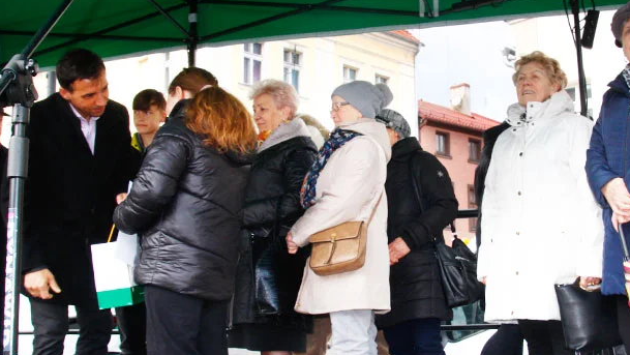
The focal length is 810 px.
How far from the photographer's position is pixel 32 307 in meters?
3.60

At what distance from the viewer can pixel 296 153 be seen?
3925 mm

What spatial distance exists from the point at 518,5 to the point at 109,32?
2906 mm

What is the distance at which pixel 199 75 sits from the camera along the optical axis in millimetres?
3677

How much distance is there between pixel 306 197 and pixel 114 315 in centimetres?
238

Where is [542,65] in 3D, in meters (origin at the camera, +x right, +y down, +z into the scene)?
(1.06, -0.52, 3.73)

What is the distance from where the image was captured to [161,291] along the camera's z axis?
10.0 feet

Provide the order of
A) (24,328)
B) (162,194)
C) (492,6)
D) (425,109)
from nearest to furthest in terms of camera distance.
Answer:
1. (162,194)
2. (492,6)
3. (24,328)
4. (425,109)

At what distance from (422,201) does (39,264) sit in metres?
1.76

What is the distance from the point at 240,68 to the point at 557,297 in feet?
67.8

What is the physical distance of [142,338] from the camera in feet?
15.2

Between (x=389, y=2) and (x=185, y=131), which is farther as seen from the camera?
(x=389, y=2)

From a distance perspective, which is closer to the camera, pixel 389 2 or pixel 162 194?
pixel 162 194

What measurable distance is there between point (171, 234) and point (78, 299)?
0.88 metres

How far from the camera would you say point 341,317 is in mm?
3456

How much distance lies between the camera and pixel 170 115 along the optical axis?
3.42 meters

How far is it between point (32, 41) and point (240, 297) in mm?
1573

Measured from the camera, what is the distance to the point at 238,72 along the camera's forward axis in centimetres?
2316

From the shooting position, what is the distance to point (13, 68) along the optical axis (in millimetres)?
2546

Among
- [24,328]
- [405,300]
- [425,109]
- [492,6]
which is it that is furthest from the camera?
[425,109]

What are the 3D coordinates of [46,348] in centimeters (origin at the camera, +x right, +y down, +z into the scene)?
(-115, 74, 359)

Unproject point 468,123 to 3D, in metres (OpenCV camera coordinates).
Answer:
(5.68, -2.00, 29.78)

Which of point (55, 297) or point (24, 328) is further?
point (24, 328)
